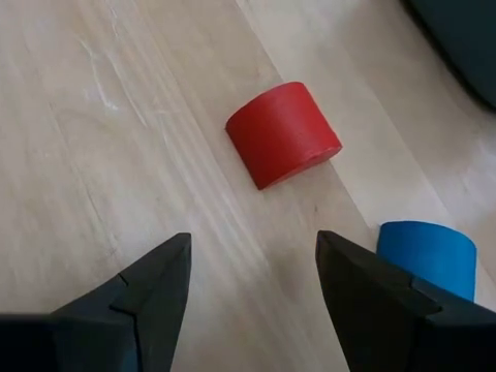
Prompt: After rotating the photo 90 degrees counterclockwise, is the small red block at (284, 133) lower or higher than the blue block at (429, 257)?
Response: lower

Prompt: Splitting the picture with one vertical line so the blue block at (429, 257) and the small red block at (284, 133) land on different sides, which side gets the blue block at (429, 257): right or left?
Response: right

